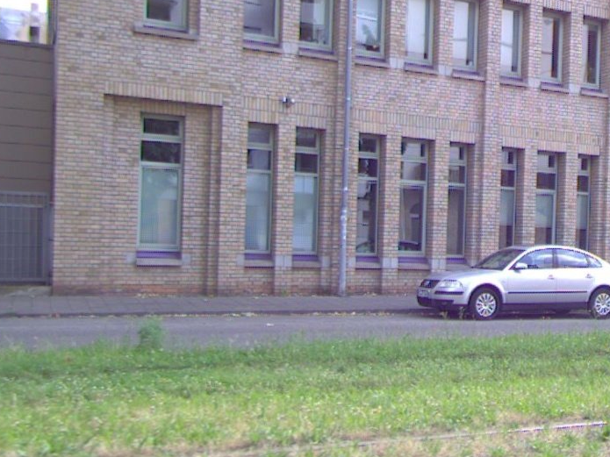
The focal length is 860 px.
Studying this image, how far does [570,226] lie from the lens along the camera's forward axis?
860 inches

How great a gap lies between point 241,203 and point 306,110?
2465mm

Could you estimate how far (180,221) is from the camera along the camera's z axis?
63.2ft

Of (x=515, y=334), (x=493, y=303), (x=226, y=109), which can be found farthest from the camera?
(x=226, y=109)

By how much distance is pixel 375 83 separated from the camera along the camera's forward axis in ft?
66.6

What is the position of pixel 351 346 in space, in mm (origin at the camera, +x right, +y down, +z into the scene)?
(563, 1334, 10232)

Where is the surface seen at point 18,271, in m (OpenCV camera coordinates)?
(-5.29, 0.82, 18.40)

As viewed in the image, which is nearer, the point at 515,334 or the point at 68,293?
the point at 515,334

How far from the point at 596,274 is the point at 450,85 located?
6.31 meters

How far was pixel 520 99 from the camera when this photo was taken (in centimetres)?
2143

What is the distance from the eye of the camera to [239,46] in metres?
19.4

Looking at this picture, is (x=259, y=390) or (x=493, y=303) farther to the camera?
(x=493, y=303)

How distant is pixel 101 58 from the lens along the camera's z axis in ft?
60.9

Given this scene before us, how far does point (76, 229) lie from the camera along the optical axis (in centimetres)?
1851

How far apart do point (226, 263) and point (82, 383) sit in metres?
11.1

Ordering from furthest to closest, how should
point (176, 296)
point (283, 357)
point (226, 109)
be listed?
point (226, 109) → point (176, 296) → point (283, 357)

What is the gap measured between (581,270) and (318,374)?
975 centimetres

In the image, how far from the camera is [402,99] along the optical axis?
20.5 m

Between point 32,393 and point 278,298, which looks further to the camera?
point 278,298

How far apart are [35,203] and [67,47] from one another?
116 inches

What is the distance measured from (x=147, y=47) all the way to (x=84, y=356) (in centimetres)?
1044

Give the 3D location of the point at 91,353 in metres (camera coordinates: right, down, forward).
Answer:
(-2.10, 1.24, 9.61)

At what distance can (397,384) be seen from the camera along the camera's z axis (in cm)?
796
